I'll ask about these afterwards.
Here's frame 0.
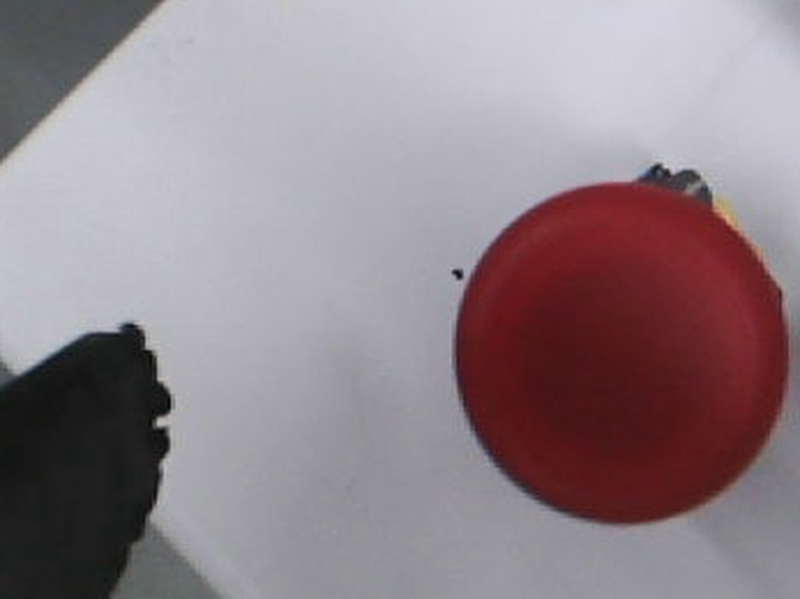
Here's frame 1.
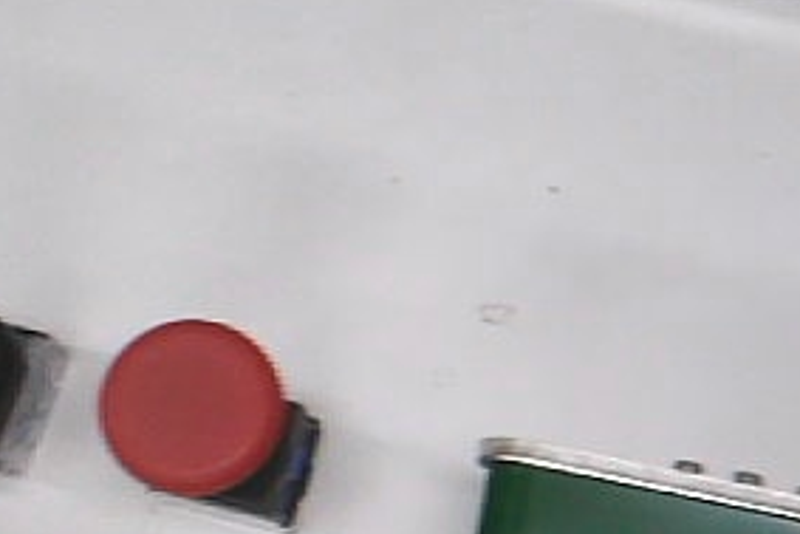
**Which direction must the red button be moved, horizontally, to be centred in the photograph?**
right

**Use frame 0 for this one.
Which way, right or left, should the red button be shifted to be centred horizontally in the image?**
left

